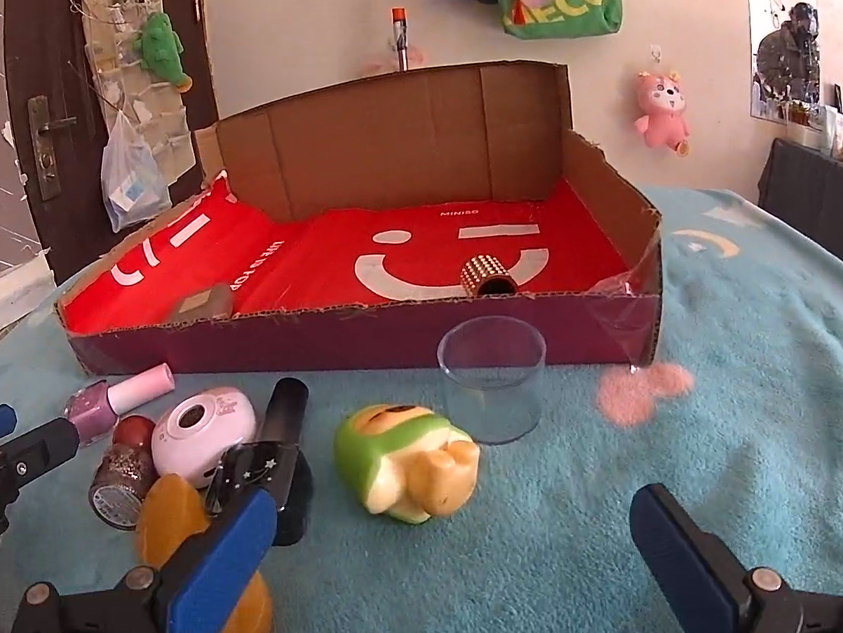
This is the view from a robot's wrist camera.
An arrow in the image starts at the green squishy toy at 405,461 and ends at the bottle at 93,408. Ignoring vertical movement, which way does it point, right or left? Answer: left
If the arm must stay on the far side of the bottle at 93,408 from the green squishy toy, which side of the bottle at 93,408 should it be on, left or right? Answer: left
